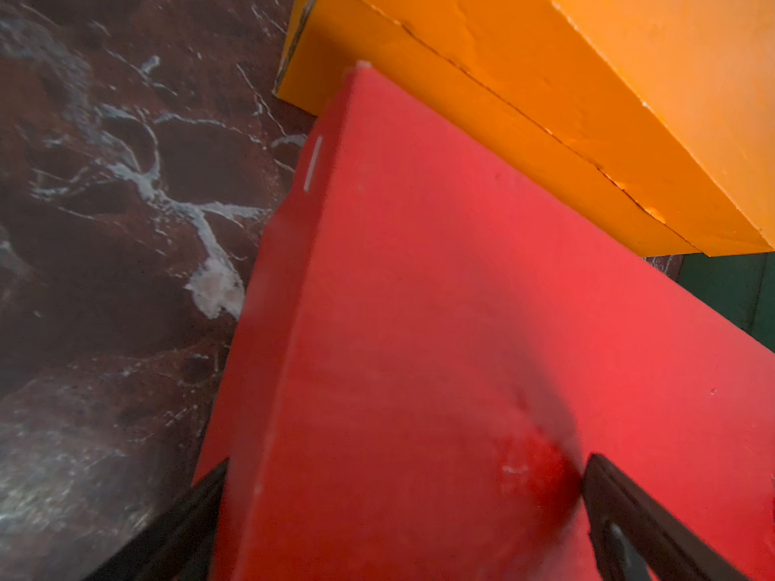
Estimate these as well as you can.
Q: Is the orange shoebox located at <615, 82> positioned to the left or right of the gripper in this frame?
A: Right.
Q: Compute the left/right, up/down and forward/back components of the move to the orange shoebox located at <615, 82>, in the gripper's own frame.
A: Right: 74 mm / up: 93 mm / forward: 78 mm.
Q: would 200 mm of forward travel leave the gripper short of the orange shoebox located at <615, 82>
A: No.
